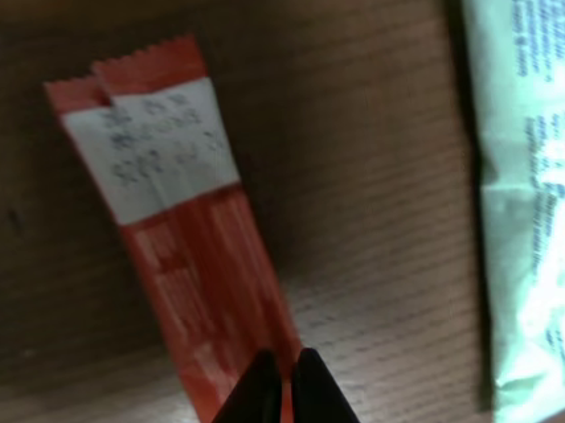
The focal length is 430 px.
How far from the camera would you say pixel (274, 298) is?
10 centimeters.
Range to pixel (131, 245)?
9 centimeters.
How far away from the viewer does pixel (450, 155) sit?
11 centimeters.
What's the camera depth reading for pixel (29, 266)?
10 centimeters.
